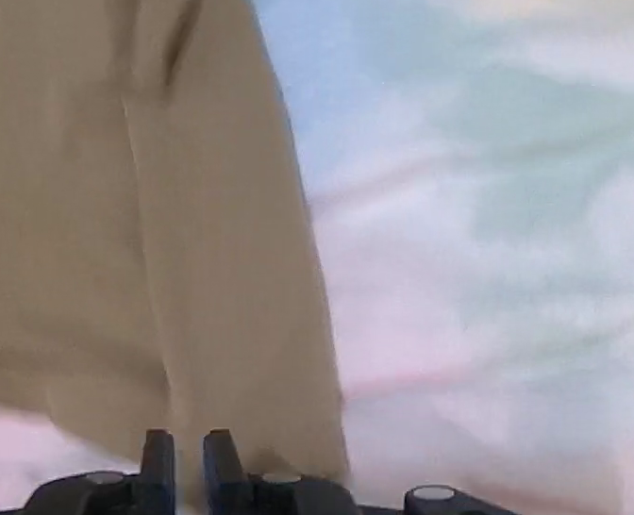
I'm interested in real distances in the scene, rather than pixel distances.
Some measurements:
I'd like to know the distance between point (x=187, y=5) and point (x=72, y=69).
My estimate is 6.9 cm.
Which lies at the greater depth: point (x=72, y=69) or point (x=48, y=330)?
Point (x=72, y=69), I'd say.
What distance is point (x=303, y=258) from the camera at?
The depth is 26.0 cm.
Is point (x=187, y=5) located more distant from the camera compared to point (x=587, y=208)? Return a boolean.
true
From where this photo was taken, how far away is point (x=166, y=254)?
Depth: 26.5 cm.
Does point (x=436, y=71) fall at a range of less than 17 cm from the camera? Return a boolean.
false
